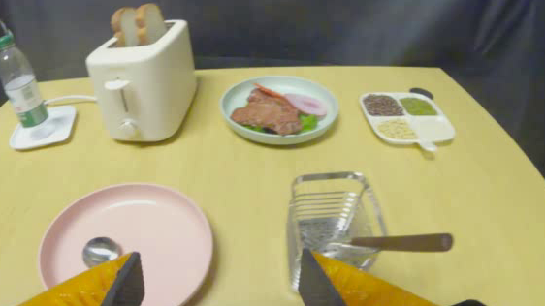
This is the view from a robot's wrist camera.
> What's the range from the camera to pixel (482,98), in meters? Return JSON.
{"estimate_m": 0.779}
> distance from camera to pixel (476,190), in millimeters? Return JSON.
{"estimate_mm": 422}
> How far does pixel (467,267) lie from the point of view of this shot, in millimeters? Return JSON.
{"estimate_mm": 315}
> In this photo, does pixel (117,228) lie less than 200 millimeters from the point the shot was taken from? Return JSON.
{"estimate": false}
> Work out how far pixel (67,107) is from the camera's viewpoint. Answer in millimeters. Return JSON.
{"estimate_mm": 584}
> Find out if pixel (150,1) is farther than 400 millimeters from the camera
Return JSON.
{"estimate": true}
